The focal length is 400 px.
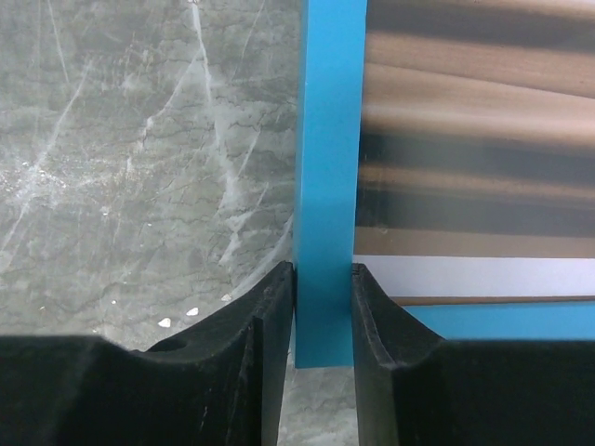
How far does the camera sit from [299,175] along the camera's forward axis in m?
0.143

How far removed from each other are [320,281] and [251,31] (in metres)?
0.093

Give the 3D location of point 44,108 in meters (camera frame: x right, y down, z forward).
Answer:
(-0.084, -0.038, 0.142)

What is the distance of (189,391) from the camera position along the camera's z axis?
0.165ft

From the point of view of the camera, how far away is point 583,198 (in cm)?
16.0

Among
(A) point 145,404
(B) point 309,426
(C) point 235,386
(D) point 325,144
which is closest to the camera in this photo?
(A) point 145,404

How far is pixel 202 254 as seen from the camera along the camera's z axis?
155 mm

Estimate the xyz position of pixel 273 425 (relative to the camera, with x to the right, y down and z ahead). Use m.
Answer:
(-0.006, 0.054, 0.108)

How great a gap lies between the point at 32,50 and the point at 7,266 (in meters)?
0.073

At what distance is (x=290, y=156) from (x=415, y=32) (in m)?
0.066

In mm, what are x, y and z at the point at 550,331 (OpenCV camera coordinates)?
(107, 46, 159)

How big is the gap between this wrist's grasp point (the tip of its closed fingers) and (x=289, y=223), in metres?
0.023

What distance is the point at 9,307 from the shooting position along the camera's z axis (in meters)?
0.149

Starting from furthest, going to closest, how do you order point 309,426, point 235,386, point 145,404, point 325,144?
point 309,426 → point 325,144 → point 235,386 → point 145,404

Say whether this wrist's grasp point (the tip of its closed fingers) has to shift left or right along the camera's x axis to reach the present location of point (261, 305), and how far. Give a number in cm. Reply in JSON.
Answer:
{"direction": "left", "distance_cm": 1.7}

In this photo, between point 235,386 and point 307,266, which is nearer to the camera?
point 235,386

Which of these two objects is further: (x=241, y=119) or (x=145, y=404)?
(x=241, y=119)

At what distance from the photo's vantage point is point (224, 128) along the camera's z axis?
0.490 feet

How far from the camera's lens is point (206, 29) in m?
0.144

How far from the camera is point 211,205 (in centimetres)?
15.3

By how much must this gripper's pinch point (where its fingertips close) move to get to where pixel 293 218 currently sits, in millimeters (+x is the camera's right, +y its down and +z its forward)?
(-10, -20, 2)

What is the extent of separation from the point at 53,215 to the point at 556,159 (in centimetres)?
19.3

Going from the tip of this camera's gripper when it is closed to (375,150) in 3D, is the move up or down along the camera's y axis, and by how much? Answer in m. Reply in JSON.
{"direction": "up", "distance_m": 0.046}

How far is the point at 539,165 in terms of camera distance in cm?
15.7

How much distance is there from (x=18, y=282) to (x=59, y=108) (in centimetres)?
6.2
